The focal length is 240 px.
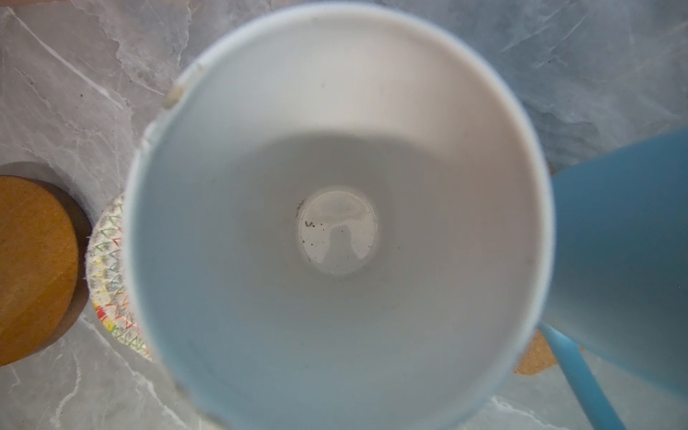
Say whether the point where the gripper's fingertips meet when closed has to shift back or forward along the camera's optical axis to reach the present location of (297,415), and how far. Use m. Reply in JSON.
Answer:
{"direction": "back", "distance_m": 0.046}

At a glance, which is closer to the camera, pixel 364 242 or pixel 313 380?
pixel 313 380

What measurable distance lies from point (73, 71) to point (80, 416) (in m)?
0.216

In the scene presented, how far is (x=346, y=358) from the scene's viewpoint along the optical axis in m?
0.068

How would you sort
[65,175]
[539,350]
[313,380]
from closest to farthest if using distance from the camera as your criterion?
[313,380] → [539,350] → [65,175]

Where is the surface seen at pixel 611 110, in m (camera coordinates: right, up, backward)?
(0.182, 0.060, -0.159)

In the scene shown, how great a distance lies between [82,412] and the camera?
0.150 meters

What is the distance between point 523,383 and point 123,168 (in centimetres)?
28.7

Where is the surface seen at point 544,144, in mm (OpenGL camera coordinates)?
(137, 39, -158)

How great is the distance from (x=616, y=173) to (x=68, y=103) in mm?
296

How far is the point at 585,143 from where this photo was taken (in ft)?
0.517

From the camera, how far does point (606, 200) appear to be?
0.073 m

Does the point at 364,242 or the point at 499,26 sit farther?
the point at 499,26

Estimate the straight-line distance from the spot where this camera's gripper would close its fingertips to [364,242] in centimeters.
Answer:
6.1

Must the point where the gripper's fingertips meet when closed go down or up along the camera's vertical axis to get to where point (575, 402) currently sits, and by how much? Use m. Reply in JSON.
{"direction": "down", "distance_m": 0.059}

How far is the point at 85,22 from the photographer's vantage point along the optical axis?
0.174m

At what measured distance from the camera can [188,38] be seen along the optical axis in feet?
0.561

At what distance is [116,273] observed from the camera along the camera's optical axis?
15.0 cm

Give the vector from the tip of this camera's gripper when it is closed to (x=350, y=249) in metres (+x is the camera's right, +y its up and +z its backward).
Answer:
(0.010, 0.028, -0.049)

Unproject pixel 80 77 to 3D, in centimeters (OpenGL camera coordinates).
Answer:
(-18.0, 8.7, -17.0)

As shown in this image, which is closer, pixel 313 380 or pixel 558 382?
pixel 313 380

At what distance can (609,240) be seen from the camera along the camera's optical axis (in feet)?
0.225

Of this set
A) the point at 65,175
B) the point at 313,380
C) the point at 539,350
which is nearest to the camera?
the point at 313,380

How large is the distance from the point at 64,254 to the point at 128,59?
129 millimetres

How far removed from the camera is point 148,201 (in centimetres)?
5.0

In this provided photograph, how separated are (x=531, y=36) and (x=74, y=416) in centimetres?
37.8

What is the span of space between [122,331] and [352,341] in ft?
0.514
